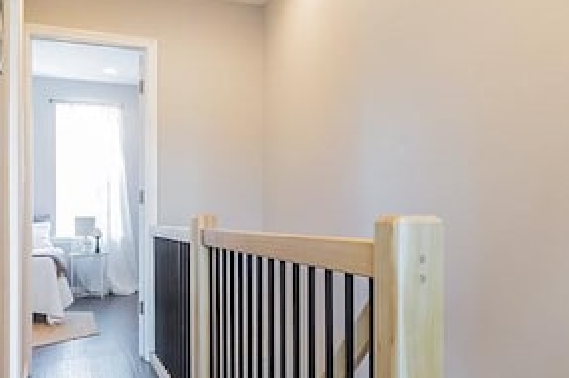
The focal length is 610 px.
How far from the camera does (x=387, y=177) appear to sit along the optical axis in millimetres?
2749

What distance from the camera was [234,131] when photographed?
4.39 m

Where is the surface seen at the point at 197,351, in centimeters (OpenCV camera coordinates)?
(-34, 66, 246)

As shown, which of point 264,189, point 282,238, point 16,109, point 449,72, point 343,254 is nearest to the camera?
point 343,254

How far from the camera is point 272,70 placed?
14.0 ft

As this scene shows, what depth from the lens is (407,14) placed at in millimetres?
2611

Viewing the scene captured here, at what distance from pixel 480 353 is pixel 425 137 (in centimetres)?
90

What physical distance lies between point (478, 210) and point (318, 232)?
150cm

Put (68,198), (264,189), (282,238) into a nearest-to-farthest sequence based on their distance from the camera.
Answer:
1. (282,238)
2. (264,189)
3. (68,198)

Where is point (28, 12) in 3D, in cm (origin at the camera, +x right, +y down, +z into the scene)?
(-149, -103, 399)

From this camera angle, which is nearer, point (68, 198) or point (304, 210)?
point (304, 210)

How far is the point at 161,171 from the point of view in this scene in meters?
4.21

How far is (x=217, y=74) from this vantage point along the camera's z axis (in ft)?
14.3

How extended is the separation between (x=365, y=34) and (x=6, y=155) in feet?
5.38

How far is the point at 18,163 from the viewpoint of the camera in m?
3.20

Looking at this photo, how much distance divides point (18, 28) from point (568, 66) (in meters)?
2.68

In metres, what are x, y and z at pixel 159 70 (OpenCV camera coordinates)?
(-0.79, -0.76, 4.22)

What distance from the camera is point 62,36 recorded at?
402 cm

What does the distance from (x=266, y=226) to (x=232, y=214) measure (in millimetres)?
250

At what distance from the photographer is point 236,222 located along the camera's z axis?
4371 mm

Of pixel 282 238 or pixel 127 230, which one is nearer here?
pixel 282 238

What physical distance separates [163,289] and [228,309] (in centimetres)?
143

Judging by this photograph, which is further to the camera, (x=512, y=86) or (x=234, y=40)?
(x=234, y=40)
